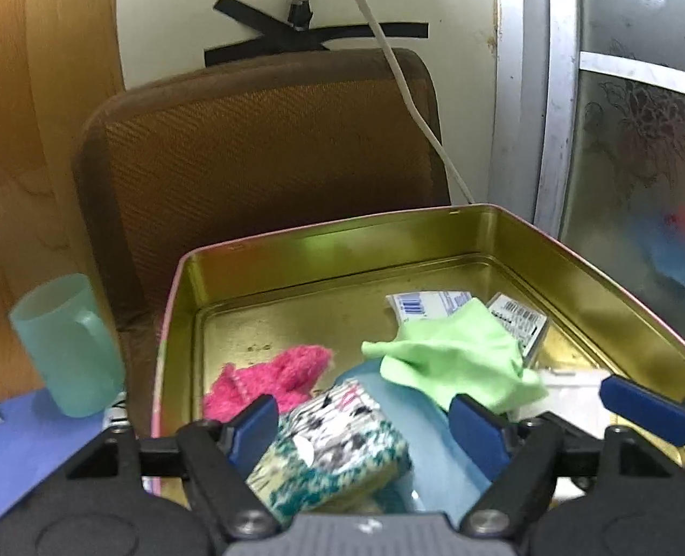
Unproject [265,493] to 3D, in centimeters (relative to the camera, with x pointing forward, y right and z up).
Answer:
(15.2, -3.4, -9.1)

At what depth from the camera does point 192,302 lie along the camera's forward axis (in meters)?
0.328

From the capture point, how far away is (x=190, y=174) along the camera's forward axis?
321 millimetres

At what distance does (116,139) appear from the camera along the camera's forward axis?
0.285m

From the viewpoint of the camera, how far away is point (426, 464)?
0.176 meters

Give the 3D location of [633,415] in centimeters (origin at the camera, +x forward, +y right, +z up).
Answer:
(13.8, 13.0, -6.0)

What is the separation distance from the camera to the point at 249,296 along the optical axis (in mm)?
362

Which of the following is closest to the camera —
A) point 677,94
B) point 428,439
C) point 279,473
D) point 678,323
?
point 279,473

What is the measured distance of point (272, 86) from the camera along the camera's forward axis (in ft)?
1.045

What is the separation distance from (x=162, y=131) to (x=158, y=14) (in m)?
0.112

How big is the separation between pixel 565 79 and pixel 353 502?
0.472 metres

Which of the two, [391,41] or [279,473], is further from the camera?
[391,41]

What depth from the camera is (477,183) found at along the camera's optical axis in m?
0.496

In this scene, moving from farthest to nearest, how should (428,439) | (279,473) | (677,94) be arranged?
(677,94)
(428,439)
(279,473)

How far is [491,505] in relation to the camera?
0.187ft

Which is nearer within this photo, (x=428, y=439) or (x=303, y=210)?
(x=428, y=439)

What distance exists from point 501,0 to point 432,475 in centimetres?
49.4

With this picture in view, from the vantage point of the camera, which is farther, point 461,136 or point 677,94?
point 461,136

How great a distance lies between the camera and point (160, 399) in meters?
0.181

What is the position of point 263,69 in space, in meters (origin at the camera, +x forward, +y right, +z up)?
(0.315, -0.072, 0.184)

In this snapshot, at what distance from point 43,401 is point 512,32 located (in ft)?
2.055

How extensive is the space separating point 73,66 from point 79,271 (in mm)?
196

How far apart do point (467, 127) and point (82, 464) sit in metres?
0.491
